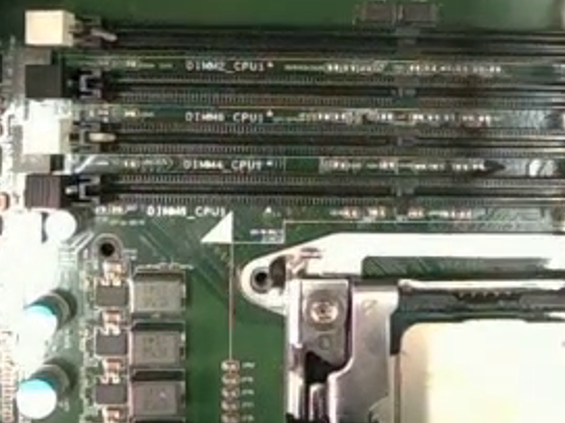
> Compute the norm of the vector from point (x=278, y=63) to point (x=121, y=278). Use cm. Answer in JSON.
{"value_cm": 5.6}
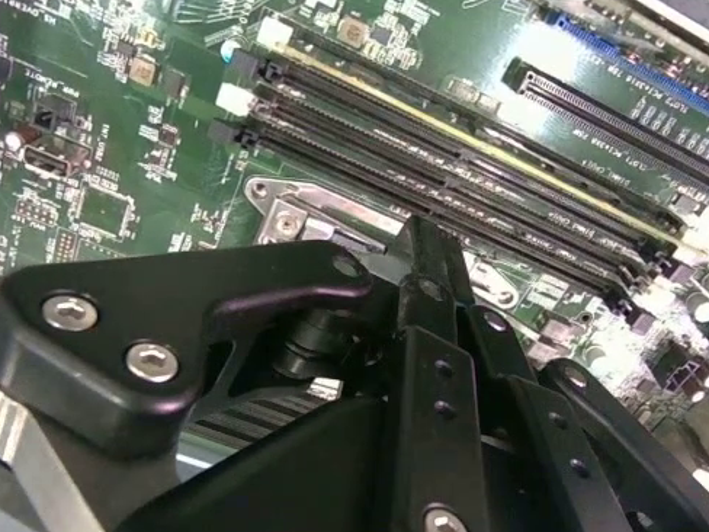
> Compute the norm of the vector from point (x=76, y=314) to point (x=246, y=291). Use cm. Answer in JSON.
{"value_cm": 2.6}
